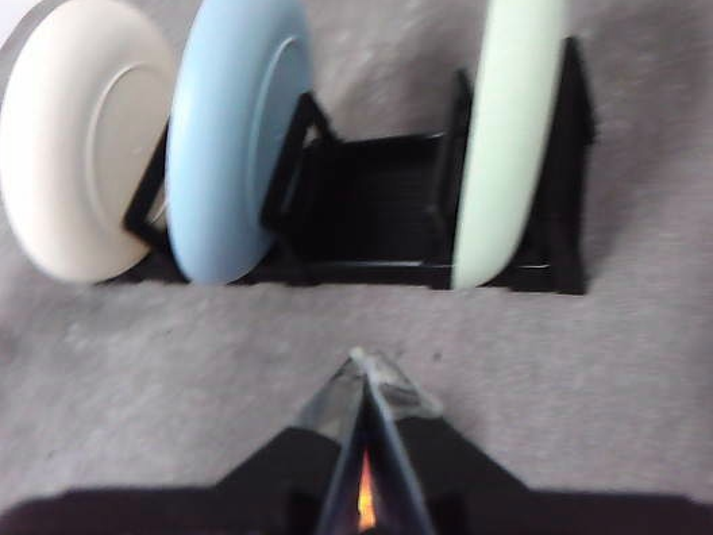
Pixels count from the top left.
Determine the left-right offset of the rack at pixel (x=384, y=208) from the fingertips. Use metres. 0.013 metres right
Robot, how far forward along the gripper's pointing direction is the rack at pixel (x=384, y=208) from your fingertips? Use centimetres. around 29.8 centimetres
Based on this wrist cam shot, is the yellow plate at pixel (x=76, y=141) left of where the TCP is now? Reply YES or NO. YES
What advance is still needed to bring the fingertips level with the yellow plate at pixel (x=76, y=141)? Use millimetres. around 265 millimetres
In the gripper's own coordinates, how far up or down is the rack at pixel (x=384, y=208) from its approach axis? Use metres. 0.054 metres down
